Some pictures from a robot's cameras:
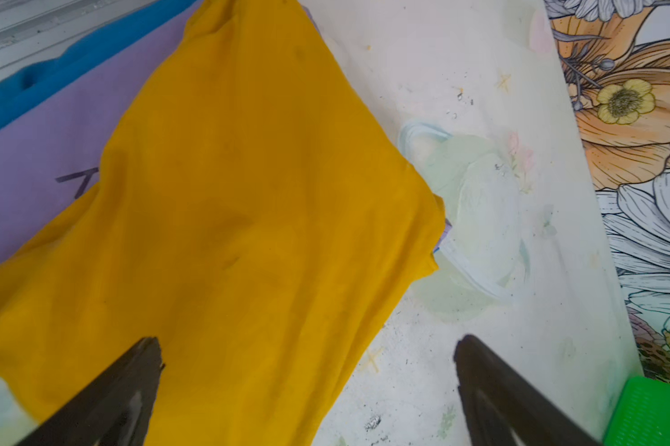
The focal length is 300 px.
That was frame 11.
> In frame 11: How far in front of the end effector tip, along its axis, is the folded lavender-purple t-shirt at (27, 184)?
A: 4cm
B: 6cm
B
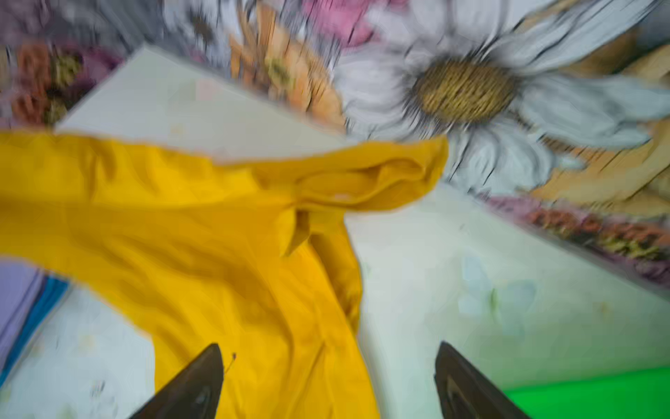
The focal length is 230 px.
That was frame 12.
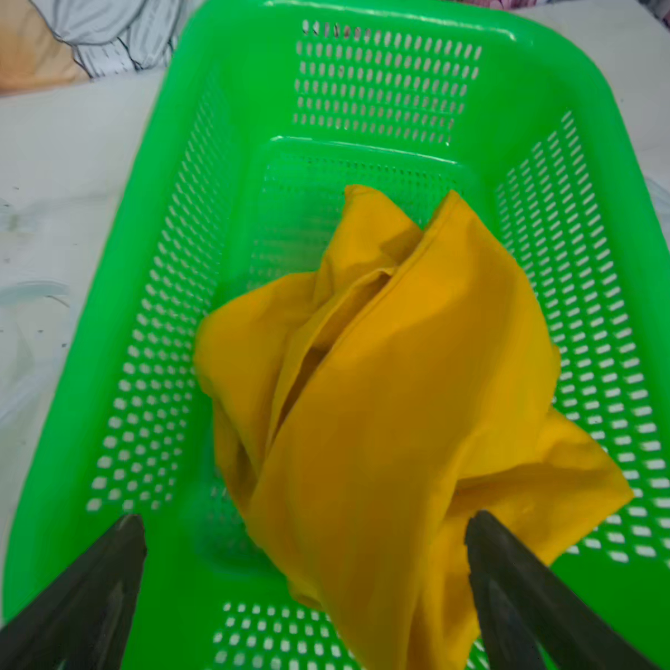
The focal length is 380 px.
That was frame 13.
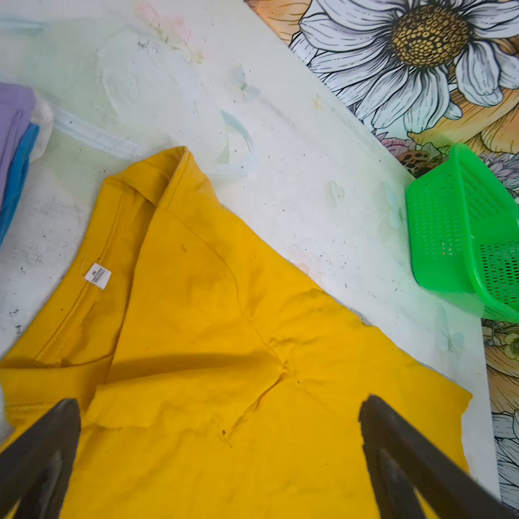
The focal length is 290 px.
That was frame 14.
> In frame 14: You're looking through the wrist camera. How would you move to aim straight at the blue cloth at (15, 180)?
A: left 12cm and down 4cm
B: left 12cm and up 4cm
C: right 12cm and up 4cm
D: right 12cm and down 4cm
B
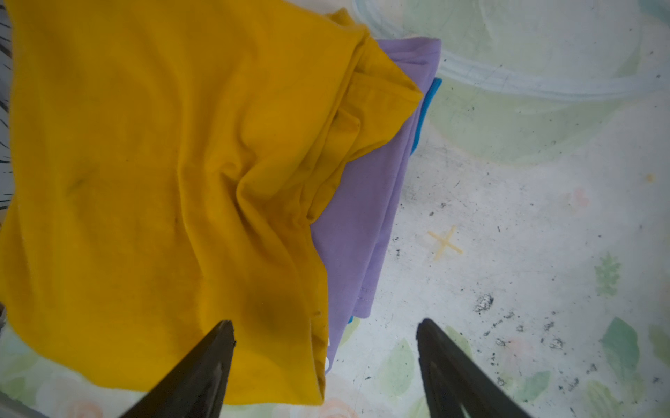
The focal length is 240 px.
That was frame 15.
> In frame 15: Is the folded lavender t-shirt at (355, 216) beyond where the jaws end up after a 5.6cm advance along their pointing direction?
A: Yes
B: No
A
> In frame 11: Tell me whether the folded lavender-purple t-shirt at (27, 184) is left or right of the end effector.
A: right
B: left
B
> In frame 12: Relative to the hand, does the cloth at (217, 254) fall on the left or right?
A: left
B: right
A
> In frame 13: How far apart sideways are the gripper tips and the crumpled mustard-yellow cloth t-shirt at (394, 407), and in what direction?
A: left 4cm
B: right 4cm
B
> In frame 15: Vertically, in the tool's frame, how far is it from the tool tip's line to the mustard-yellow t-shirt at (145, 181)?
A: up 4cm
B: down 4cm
A
